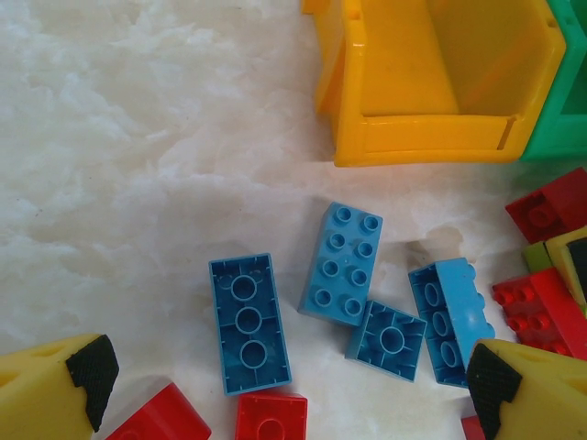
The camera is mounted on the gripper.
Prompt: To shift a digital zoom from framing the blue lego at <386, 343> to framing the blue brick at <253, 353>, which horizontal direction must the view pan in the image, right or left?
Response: Left

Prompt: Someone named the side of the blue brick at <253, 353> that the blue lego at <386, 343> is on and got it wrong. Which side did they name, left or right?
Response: Left

